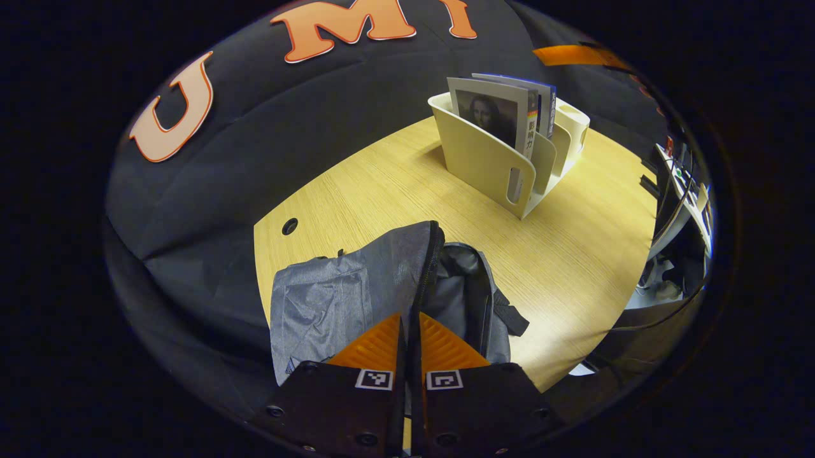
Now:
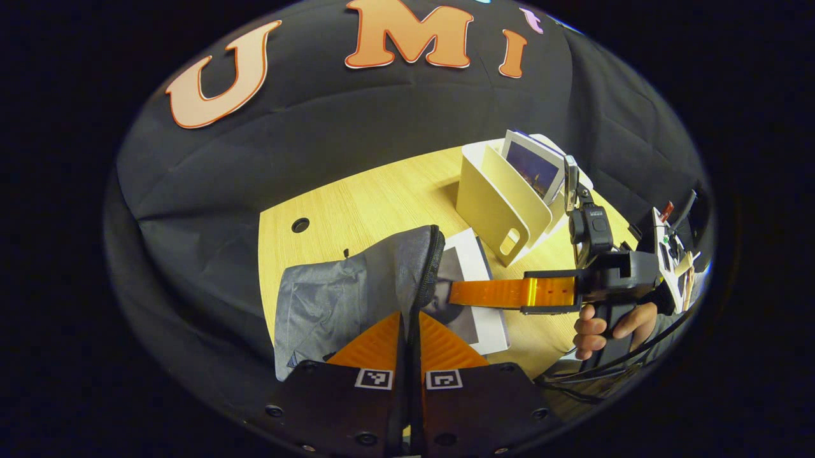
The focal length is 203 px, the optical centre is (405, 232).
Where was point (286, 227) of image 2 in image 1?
[277, 232]
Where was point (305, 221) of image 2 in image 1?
[294, 221]
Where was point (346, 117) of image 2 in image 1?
[305, 108]
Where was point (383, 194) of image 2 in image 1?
[367, 174]
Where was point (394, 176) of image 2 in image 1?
[376, 155]
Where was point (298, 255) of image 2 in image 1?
[291, 256]
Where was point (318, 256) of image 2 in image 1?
[309, 253]
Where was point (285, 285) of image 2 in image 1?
[277, 289]
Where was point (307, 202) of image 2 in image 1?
[293, 203]
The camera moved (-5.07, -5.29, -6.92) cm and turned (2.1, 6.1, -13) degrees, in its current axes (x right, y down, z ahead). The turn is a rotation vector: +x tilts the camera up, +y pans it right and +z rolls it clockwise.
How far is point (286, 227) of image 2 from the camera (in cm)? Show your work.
Match in image 1: (277, 232)
Lens distortion: too large to triangulate
Estimated depth ≈ 51.3 cm
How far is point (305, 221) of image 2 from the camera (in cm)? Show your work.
Match in image 1: (294, 221)
Lens distortion: too large to triangulate
Estimated depth ≈ 52.1 cm
